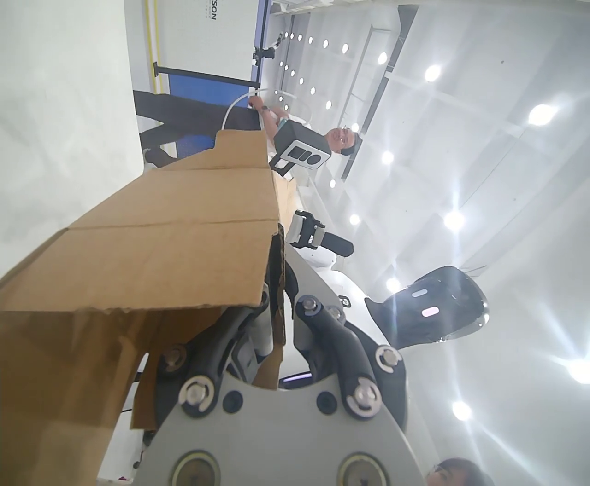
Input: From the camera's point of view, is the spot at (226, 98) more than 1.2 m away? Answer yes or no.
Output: yes
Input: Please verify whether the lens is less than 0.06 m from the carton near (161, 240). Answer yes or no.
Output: no
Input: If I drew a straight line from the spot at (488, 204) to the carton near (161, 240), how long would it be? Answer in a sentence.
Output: The actual distance between the spot at (488, 204) and the carton near (161, 240) is close to 4.63 m.
